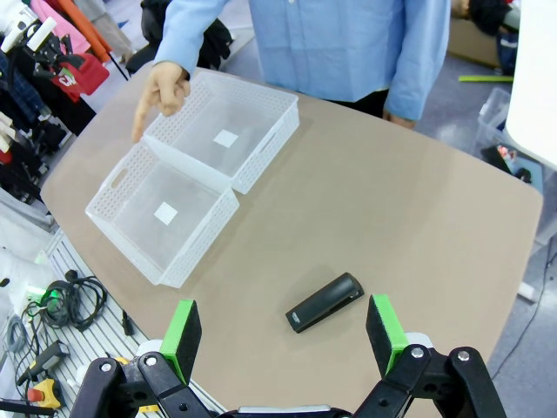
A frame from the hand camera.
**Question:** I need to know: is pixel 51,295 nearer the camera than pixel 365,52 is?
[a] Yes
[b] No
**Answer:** [b] No

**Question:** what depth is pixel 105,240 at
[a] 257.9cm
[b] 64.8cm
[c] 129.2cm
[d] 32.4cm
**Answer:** [b] 64.8cm

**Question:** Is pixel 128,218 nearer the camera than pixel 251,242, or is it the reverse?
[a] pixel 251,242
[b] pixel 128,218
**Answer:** [a] pixel 251,242

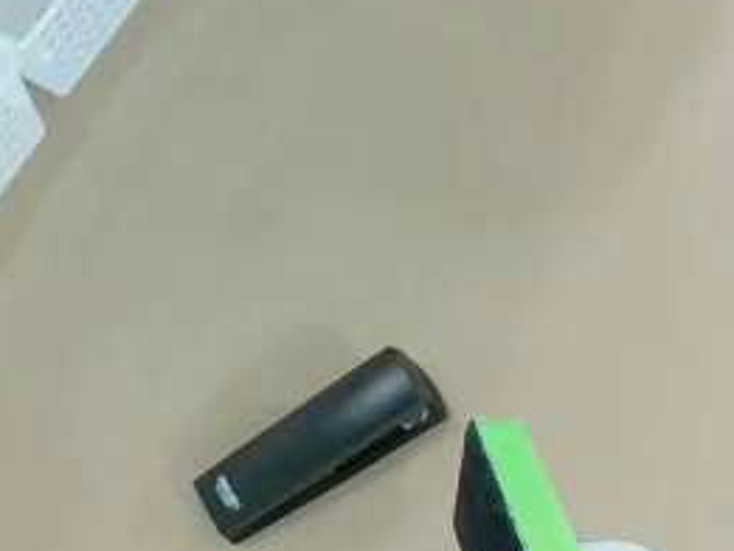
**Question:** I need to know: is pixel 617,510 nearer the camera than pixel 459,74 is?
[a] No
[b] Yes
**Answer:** [b] Yes

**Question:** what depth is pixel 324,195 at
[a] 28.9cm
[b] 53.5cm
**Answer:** [b] 53.5cm

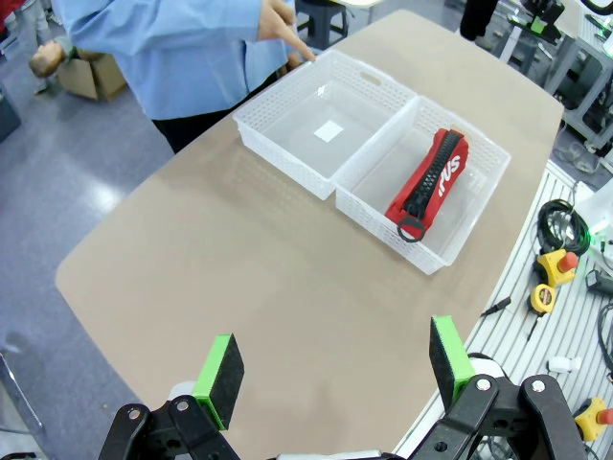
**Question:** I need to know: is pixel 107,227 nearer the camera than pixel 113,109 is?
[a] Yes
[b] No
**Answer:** [a] Yes

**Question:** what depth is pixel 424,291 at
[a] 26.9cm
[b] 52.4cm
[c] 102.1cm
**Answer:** [b] 52.4cm

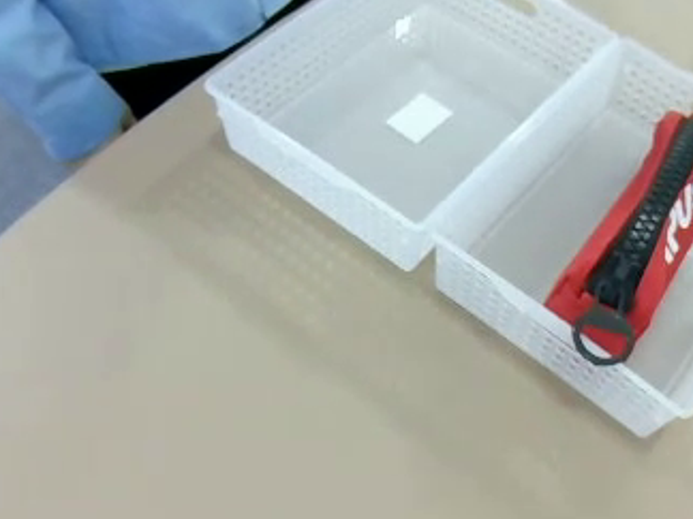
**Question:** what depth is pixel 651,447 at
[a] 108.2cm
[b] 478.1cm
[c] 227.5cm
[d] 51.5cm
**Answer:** [d] 51.5cm

